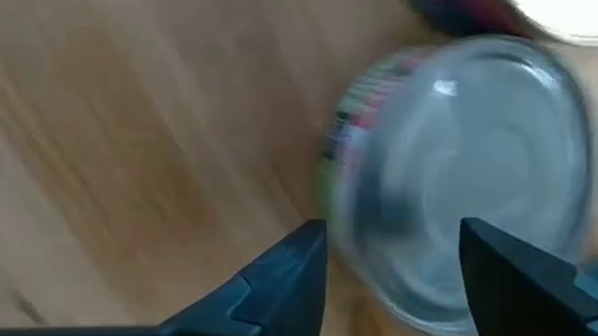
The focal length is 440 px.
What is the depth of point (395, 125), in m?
0.108
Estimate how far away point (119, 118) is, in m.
0.109
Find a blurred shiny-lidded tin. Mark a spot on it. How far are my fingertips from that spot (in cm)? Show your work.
Where the fingertips would meet: at (402, 236), depth ≈ 10.9 cm
Blurred shiny-lidded tin: at (459, 174), depth ≈ 11.8 cm
Ahead = object depth − fingertip depth = 11.8 − 10.9 = 0.9 cm
Right of the fingertips ≈ 1.6 cm
Down from the fingertips ≈ -1.5 cm
Distance = √(ahead² + right² + down²) = √(0.9² + 1.6² + (-1.5)²) = 2.4 cm
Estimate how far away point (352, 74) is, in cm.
13.4
